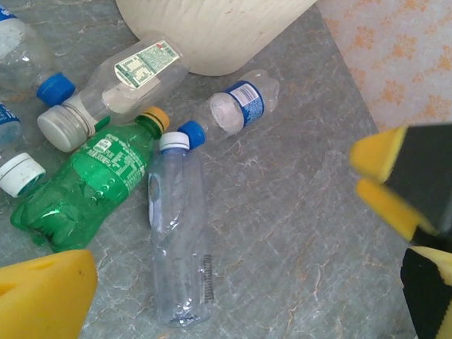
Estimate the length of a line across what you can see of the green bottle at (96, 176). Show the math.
Actual size ~ 5.8 cm
Edges: (74, 153), (121, 203)
Size in the image = sqrt((121 - 74)**2 + (203 - 153)**2) = 69 px
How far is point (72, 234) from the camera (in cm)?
23.8
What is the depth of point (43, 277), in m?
0.073
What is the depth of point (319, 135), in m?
0.533
